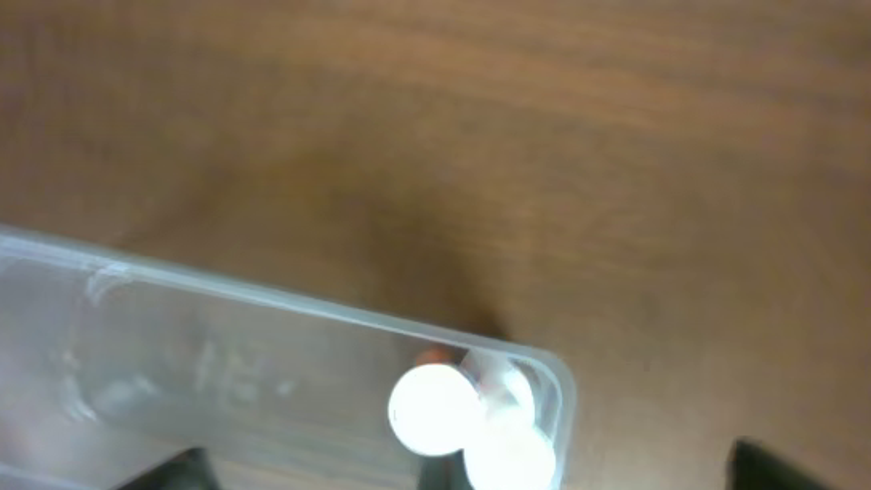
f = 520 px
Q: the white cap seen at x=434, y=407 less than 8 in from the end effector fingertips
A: yep
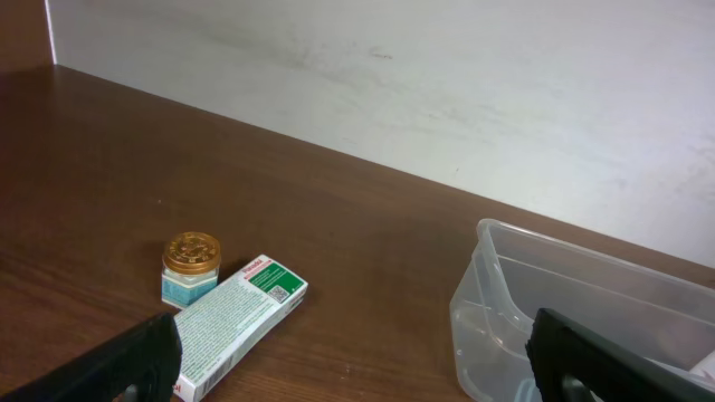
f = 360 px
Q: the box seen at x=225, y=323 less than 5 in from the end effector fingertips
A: nope
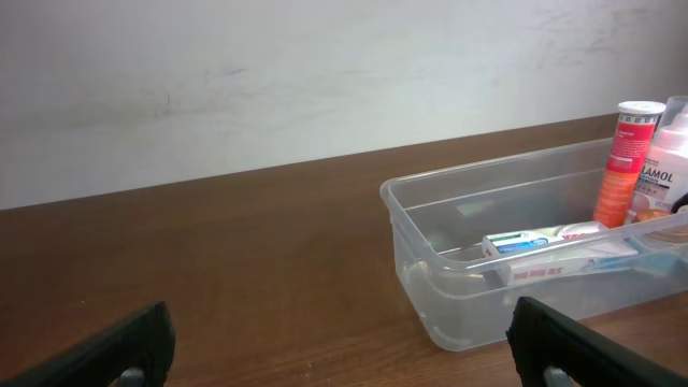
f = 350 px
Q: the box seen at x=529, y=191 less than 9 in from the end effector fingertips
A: nope
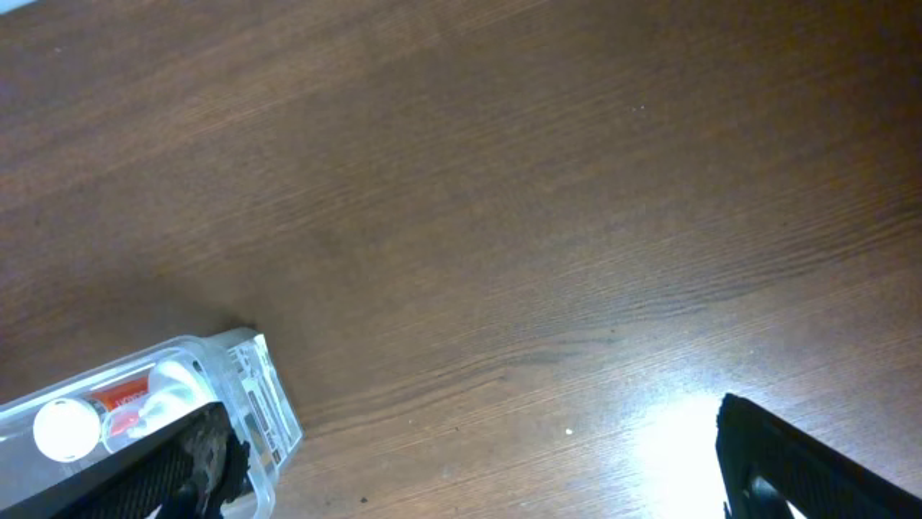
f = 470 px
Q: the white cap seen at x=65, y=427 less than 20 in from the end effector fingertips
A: yep
